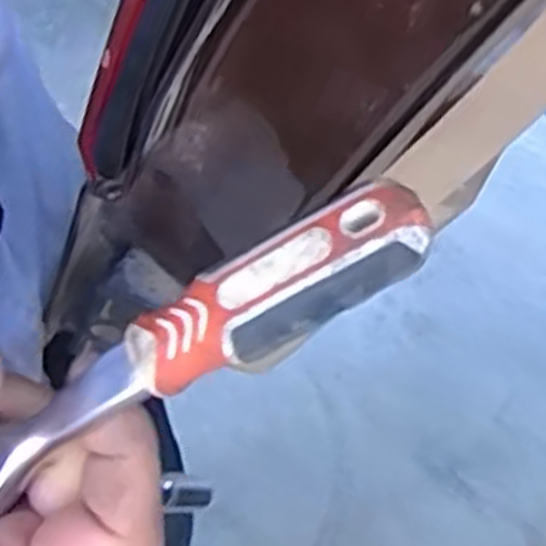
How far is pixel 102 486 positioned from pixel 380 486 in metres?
1.348

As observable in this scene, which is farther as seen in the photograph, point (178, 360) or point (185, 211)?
point (185, 211)

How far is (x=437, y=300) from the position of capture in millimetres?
1816

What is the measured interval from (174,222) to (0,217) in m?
0.093

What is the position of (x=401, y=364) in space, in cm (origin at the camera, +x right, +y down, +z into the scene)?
(23.1, 16.6, 169.0)

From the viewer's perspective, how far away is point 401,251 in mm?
191

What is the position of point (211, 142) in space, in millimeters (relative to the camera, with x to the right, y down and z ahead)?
(-18, -38, 274)

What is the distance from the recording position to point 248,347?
200 millimetres

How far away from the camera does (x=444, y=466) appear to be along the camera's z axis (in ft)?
5.073

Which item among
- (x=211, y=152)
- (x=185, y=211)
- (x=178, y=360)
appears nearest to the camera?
(x=178, y=360)

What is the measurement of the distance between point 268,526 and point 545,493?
17.80 inches

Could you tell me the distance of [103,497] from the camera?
21.8cm

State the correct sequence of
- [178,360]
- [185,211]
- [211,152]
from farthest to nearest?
[185,211] → [211,152] → [178,360]

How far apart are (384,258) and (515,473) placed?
4.739ft

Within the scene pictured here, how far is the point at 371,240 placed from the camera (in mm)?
189

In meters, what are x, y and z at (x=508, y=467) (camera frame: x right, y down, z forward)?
(0.387, 0.323, 1.551)

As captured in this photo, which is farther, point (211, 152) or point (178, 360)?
point (211, 152)

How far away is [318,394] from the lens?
1614 mm

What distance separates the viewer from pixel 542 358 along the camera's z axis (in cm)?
174.2

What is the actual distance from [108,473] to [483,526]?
135.8 cm

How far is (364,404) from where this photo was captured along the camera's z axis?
5.282 feet
